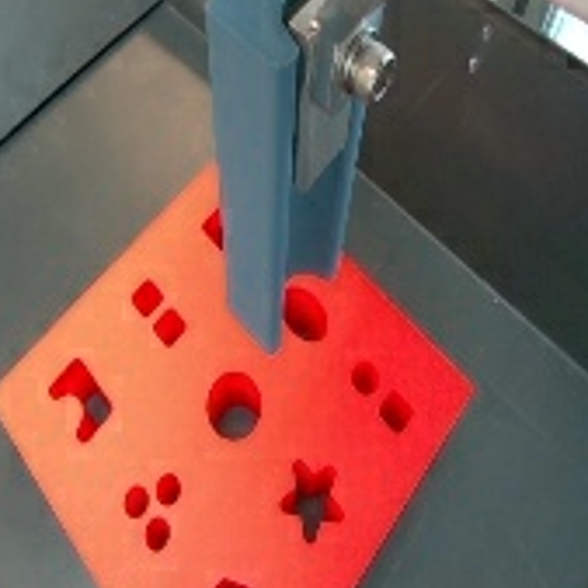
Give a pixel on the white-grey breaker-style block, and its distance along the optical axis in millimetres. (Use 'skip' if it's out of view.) skip
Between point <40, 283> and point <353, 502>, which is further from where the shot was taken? point <40, 283>
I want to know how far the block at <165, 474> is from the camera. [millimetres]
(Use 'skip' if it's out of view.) 339
